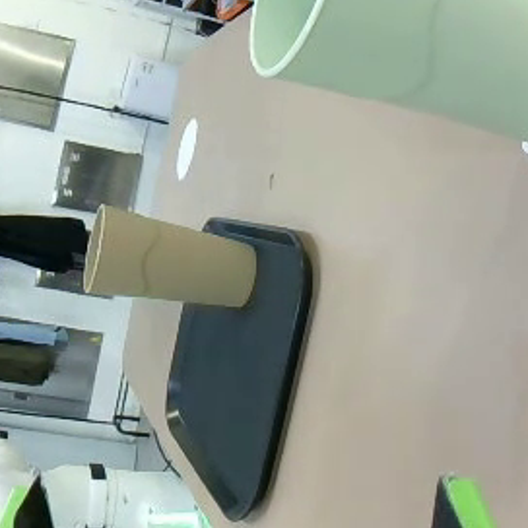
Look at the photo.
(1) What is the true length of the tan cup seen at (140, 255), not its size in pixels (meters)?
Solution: 0.164 meters
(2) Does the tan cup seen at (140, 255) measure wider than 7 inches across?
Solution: No
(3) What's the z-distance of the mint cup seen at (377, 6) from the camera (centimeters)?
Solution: 22.6 centimeters
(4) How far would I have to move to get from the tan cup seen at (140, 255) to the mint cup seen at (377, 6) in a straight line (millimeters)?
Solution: 438 millimeters
